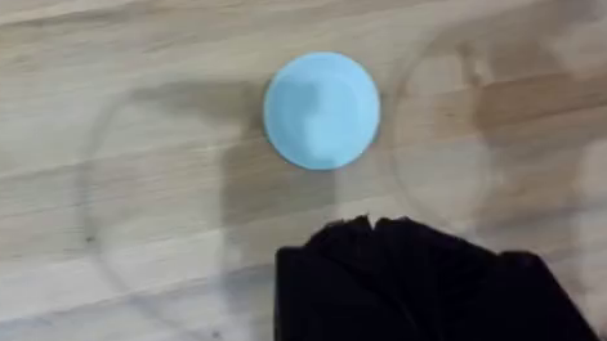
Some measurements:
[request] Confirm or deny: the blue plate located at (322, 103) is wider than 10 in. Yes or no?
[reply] No.
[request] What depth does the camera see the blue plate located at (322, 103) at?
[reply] Looks like 46 cm.
